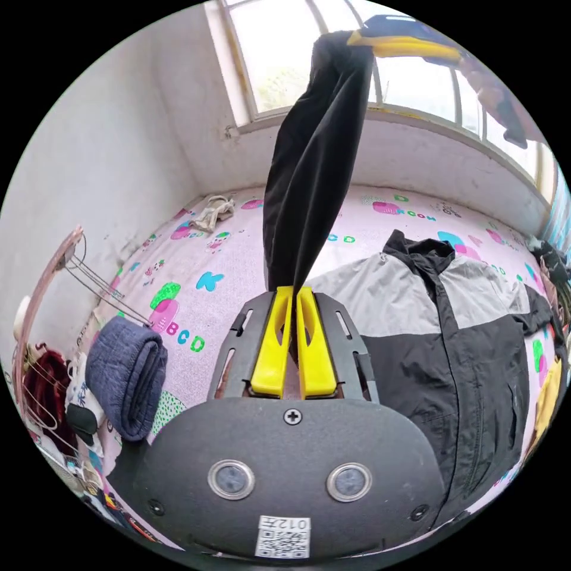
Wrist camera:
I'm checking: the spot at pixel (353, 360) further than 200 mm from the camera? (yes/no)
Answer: no
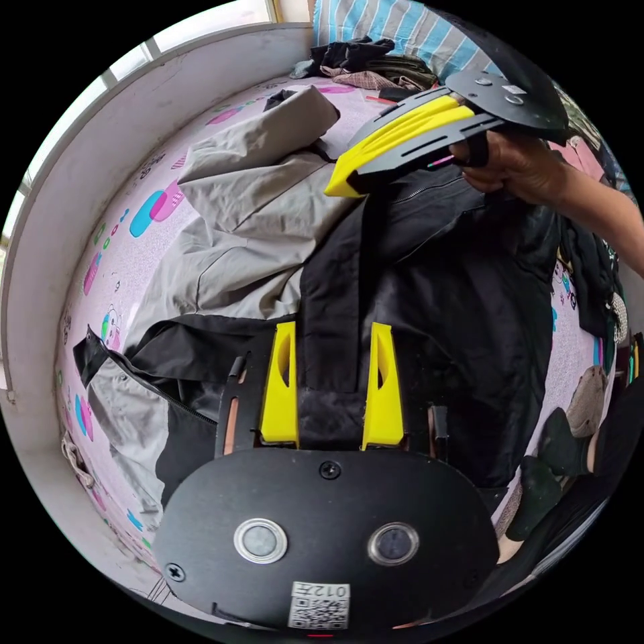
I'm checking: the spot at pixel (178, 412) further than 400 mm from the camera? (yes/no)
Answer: no
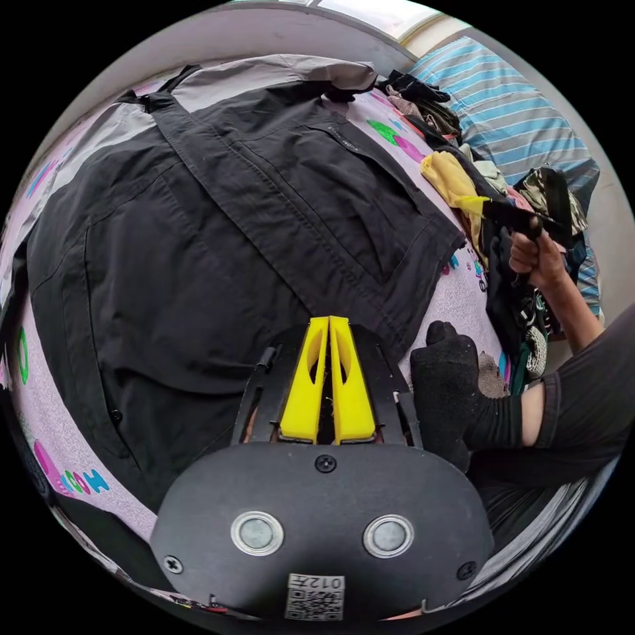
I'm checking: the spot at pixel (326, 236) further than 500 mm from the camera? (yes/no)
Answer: no
